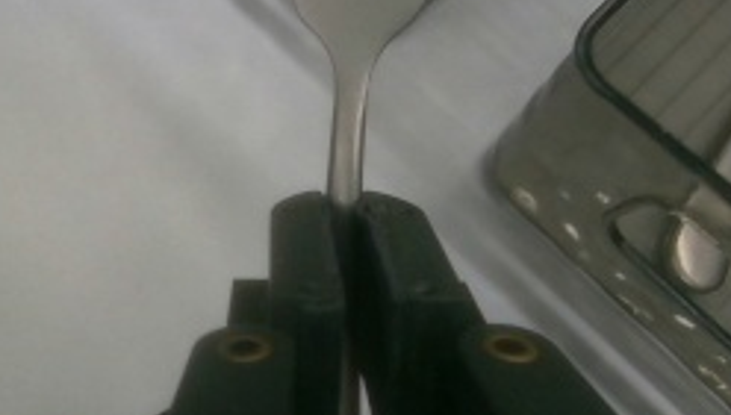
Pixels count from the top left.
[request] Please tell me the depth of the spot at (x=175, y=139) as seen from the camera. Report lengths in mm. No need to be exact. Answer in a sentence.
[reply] The image puts the spot at (x=175, y=139) at a depth of 198 millimeters.
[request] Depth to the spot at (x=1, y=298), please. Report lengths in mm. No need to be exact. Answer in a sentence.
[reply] From the lens, the spot at (x=1, y=298) is about 180 millimeters away.
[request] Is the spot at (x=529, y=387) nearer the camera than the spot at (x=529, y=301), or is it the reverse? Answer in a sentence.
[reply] Comparing the spot at (x=529, y=387) and the spot at (x=529, y=301), the smaller distance from the camera belongs to the spot at (x=529, y=387).
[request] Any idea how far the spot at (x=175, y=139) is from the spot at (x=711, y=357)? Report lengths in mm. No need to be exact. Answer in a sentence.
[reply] In the real scene, the spot at (x=175, y=139) and the spot at (x=711, y=357) are separated by 166 millimeters, point to point.
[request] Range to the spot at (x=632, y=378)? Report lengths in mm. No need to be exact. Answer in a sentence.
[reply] The spot at (x=632, y=378) has a depth from the camera of 198 millimeters.
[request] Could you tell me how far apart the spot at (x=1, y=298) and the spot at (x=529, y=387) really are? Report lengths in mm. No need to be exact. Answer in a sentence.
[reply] Measured in 3D, the distance from the spot at (x=1, y=298) to the spot at (x=529, y=387) is 171 millimeters.
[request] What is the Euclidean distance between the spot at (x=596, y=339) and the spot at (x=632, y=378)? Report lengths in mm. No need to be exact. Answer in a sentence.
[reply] The spot at (x=596, y=339) and the spot at (x=632, y=378) sit about 14 millimeters from each other.
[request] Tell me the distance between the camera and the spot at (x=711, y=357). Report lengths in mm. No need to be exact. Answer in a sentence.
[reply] The distance from the camera to the spot at (x=711, y=357) is 187 millimeters.
